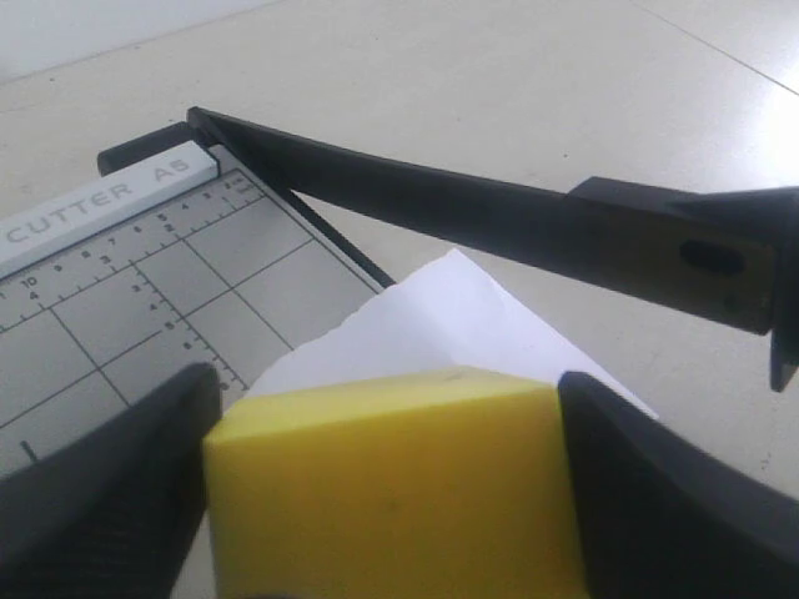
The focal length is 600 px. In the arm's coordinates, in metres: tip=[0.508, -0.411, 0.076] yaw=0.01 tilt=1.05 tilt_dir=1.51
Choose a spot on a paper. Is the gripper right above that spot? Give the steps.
Paper: at (447, 317)
Going straight down, the gripper lands at: (389, 412)
Offset right in the picture ≈ 0.034 m
Offset up in the picture ≈ 0.075 m
Picture right, in the arm's axes = (cos(yaw), sin(yaw)) = (cos(0.01), sin(0.01)) = (1.000, 0.010)
Picture up, in the arm's axes = (-sin(yaw), cos(yaw)) = (-0.010, 1.000)
Move = offset right * picture right + offset up * picture up = 0.034 * (1.000, 0.010) + 0.075 * (-0.010, 1.000) = (0.033, 0.075) m
Goal = tip + move = (0.508, -0.411) + (0.033, 0.075) = (0.541, -0.336) m
Distance to move = sqrt(0.033^2 + 0.075^2) = 0.082 m
Lined up (within 0.02 m)? 0.082 >= 0.02, so no
